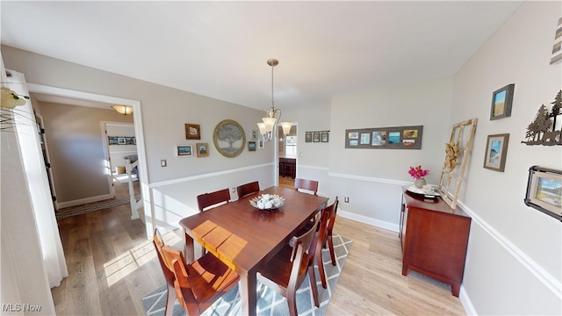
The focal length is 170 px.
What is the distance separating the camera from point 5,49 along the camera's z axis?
1.53m

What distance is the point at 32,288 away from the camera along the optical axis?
1.23m

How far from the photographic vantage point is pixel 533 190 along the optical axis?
88cm

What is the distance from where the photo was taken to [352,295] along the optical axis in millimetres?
1639

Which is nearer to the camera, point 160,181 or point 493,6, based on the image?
point 493,6

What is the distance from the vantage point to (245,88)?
274 centimetres

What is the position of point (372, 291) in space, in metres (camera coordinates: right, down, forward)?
(0.93, 1.36, 1.68)

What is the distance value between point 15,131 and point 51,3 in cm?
98

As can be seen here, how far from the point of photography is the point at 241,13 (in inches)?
46.3

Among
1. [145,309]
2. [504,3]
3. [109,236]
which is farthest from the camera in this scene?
[109,236]

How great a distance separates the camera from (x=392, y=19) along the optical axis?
4.04 ft

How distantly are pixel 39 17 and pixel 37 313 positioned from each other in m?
2.19

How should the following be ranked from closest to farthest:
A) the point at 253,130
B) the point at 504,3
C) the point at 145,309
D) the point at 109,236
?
the point at 504,3 → the point at 145,309 → the point at 109,236 → the point at 253,130

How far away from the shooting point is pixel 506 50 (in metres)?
1.22

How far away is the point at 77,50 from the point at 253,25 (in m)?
1.79

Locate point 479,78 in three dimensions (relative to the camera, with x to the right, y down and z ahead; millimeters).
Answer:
(1901, -763, 1585)

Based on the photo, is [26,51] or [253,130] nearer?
[26,51]

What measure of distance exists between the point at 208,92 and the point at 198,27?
176cm

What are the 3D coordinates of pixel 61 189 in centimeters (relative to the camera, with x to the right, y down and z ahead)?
(-479, 68, 361)

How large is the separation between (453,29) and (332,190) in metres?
2.70

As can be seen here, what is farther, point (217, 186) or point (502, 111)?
point (217, 186)

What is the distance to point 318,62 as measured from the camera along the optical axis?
188 centimetres

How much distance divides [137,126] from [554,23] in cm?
377
